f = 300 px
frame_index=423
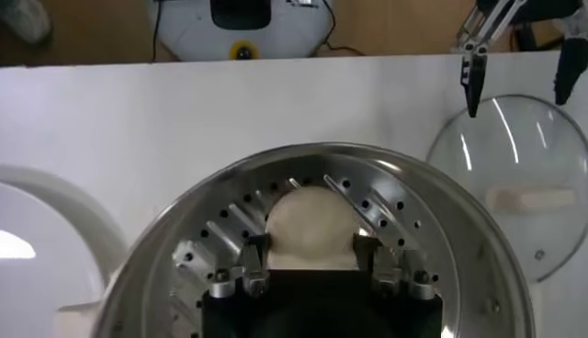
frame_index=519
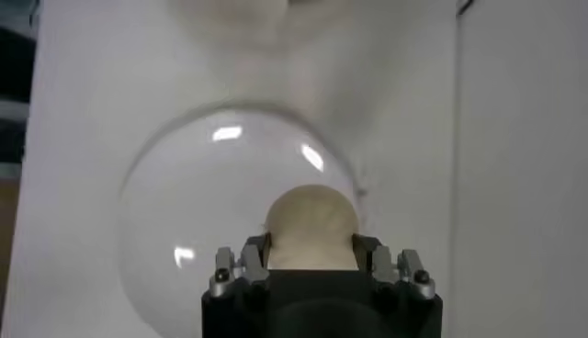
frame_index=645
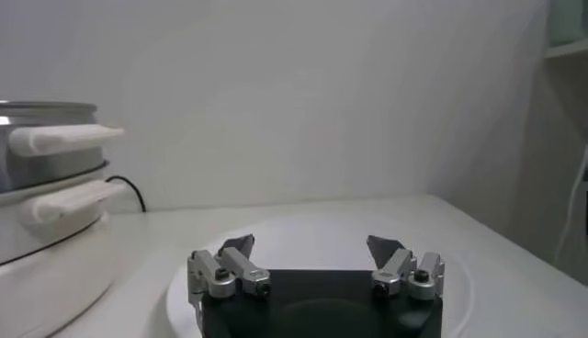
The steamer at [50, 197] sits 27 centimeters from the camera.
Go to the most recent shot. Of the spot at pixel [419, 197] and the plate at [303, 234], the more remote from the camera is the spot at pixel [419, 197].
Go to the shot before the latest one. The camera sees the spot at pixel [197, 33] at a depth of 40 centimeters.
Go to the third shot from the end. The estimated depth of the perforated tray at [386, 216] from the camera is 28 centimeters.
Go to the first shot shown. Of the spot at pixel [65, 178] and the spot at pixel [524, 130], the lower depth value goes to the spot at pixel [65, 178].
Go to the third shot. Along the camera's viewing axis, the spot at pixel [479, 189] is 66 centimeters out.
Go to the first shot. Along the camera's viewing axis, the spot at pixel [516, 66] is 45 centimeters out.
